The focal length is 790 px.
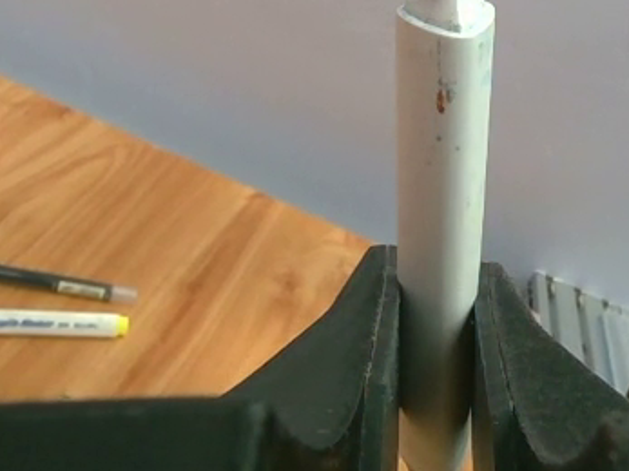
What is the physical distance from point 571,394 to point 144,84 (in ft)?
2.192

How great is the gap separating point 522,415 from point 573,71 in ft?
1.965

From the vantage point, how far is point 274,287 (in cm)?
55.7

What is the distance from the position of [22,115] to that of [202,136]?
0.505 feet

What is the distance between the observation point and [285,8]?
0.647 metres

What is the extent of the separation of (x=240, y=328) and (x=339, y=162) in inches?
9.42

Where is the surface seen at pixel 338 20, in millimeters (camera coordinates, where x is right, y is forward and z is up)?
(20, 642, 178)

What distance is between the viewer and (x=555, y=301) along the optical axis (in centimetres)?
68.5

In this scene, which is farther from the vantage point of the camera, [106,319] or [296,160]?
[296,160]

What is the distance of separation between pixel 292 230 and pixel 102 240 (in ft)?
0.491

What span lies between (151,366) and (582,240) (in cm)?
41.0

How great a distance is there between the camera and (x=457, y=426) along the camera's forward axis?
12.7 cm

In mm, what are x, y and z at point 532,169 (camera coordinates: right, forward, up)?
(191, 668, 58)

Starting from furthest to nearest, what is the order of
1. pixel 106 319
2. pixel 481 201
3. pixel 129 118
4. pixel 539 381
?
pixel 129 118 > pixel 106 319 > pixel 481 201 > pixel 539 381

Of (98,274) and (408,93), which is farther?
(98,274)

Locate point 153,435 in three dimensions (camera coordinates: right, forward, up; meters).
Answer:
(-0.007, 0.036, -0.009)

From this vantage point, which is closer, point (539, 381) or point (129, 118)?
point (539, 381)

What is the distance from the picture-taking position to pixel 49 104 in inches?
25.51

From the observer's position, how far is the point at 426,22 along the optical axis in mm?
91

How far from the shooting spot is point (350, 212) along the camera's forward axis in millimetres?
726

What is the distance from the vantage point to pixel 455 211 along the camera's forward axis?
104mm

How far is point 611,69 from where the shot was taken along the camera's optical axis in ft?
2.000

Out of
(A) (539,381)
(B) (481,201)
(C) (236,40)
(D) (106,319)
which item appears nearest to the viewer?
(A) (539,381)
